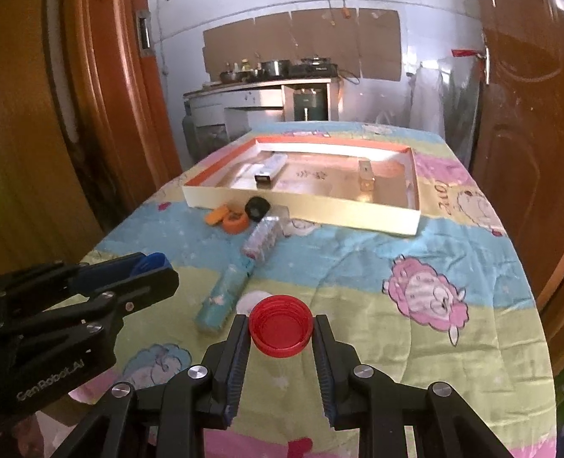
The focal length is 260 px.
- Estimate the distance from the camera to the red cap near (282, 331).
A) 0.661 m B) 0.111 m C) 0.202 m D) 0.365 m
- B
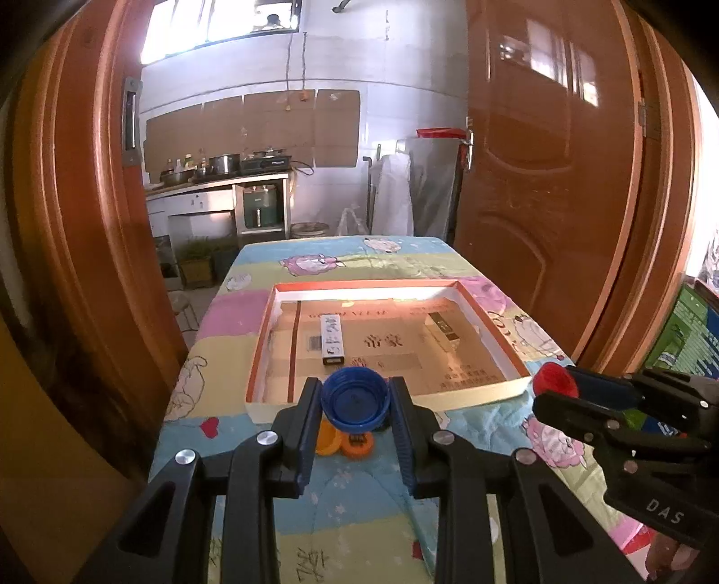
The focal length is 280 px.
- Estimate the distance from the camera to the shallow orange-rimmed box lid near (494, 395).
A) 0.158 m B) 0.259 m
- B
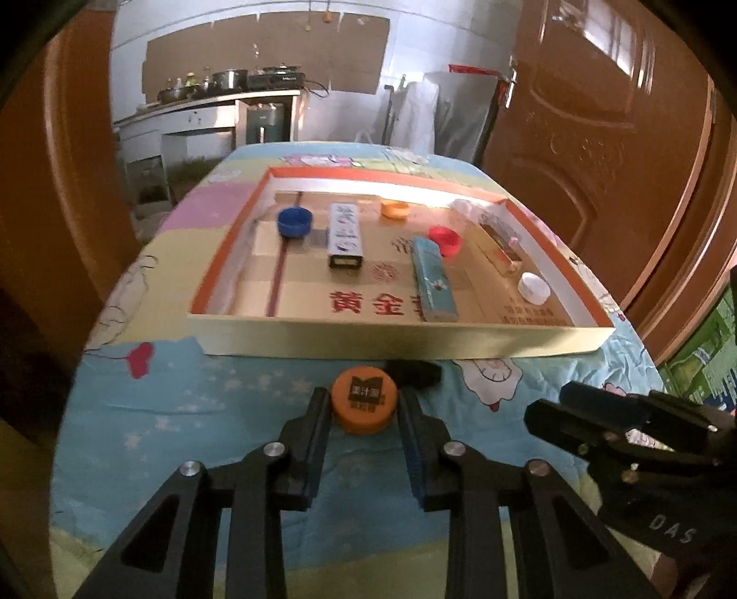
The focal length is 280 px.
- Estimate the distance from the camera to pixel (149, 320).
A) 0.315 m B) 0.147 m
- B
